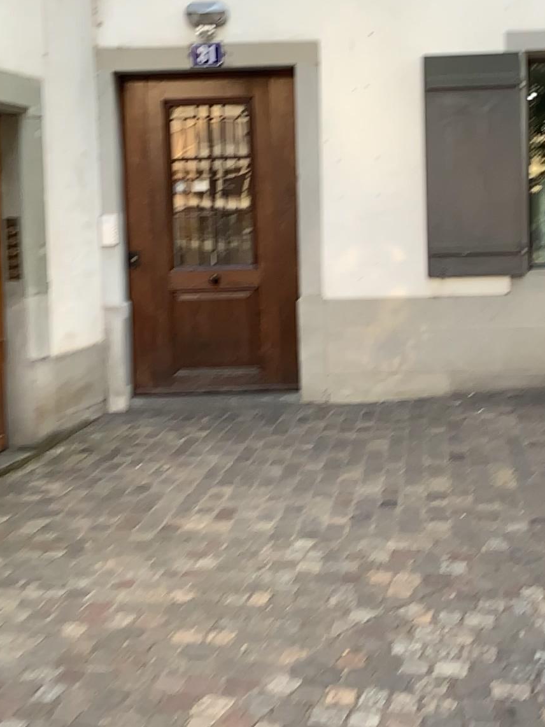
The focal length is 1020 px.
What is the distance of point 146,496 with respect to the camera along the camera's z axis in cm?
493

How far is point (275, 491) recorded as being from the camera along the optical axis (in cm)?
482

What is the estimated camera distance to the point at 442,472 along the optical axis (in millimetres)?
4906

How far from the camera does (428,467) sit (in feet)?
16.4

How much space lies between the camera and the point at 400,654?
10.4 ft

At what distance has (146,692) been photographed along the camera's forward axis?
3063 mm

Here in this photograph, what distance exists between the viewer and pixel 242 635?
3388 millimetres
